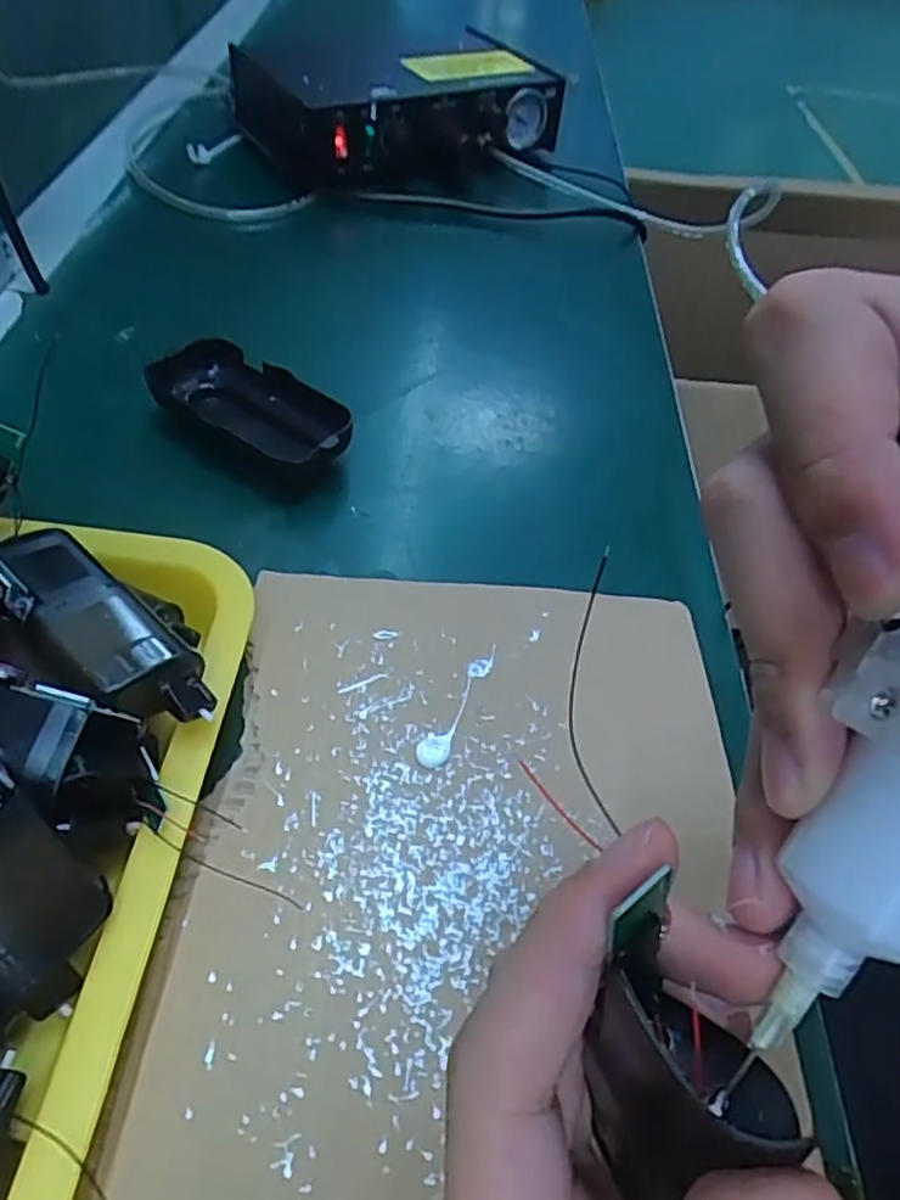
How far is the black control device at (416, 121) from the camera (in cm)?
64.0
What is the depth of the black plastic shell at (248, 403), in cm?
39.2
